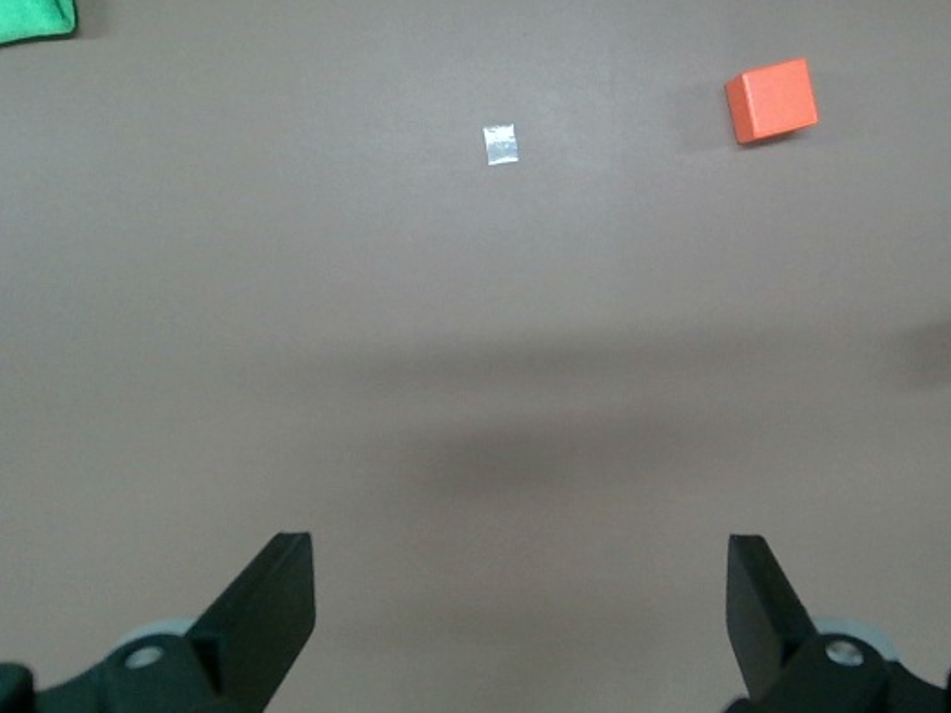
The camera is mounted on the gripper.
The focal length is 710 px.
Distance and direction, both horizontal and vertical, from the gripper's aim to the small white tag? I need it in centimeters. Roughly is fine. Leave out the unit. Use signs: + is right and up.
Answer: -4, 15
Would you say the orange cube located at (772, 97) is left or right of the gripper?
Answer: right
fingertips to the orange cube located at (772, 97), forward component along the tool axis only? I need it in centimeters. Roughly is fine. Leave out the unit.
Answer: 37
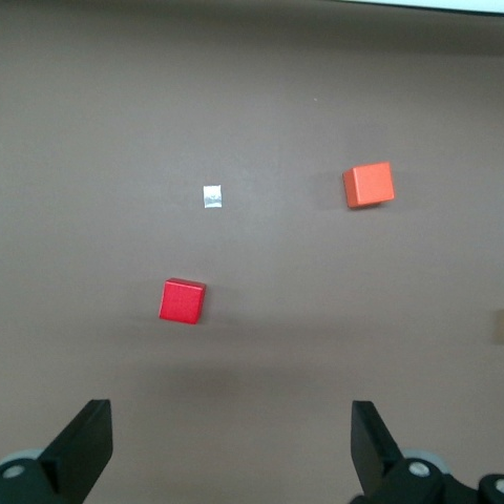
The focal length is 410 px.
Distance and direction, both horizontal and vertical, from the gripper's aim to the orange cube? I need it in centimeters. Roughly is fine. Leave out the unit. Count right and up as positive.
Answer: 15, 12
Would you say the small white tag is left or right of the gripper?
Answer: left
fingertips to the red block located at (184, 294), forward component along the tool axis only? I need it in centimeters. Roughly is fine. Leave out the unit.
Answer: 35
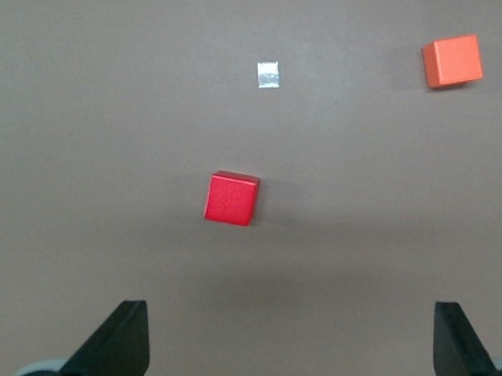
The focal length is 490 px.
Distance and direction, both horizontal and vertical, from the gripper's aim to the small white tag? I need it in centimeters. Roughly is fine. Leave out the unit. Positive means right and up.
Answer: -6, 10
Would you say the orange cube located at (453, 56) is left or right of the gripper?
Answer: right
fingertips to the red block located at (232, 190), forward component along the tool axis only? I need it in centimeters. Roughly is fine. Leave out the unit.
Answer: 35
